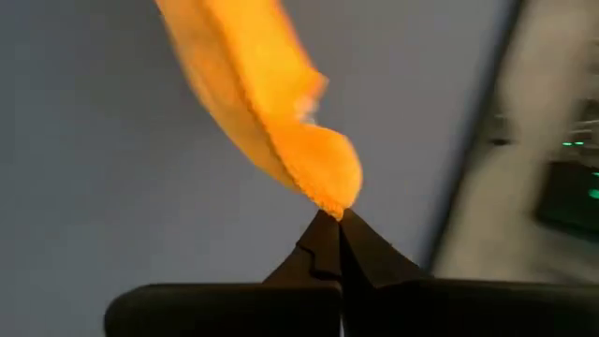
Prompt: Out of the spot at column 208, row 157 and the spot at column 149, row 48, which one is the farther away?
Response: The spot at column 208, row 157.

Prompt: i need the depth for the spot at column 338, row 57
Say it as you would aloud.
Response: Thirty-six centimetres.

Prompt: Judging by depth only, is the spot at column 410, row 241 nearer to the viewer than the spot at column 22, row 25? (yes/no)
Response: No.

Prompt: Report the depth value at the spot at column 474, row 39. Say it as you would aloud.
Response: Forty-nine centimetres.

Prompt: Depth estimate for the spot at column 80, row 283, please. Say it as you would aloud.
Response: Twenty-seven centimetres.

